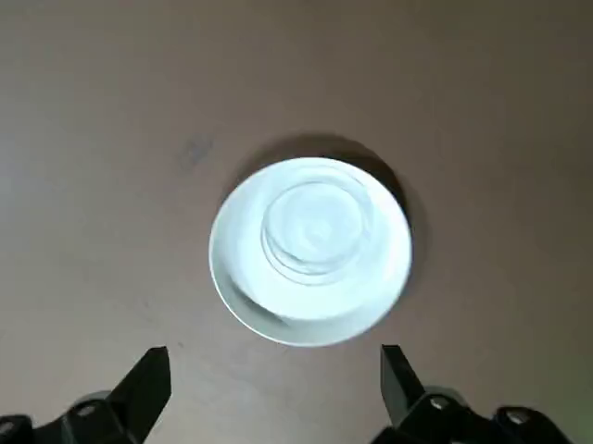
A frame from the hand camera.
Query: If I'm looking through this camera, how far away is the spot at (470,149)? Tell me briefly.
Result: Maybe 32.9 cm.
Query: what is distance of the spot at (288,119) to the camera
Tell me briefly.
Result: Somewhere near 31.6 cm.
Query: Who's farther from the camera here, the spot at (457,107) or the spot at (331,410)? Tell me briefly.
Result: The spot at (331,410) is deeper.
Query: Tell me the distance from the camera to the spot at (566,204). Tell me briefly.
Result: Its depth is about 34.6 cm.
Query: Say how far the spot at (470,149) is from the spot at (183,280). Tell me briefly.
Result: Close to 29.9 cm.
